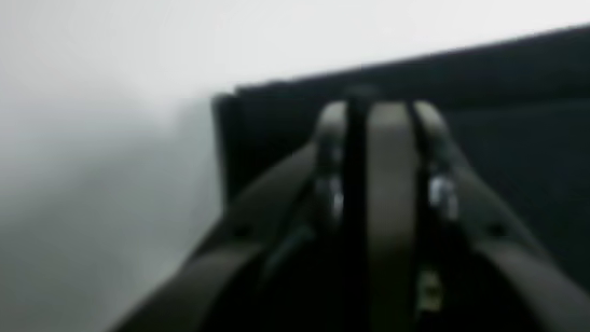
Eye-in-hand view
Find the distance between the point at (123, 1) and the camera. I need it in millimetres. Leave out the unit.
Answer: 247
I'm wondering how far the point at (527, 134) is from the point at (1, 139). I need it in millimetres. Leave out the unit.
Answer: 208
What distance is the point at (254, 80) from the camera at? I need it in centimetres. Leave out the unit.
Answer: 22.5
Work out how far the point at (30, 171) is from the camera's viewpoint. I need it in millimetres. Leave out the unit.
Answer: 251
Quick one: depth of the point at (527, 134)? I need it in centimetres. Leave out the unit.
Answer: 17.1
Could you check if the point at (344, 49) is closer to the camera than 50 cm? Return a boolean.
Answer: True
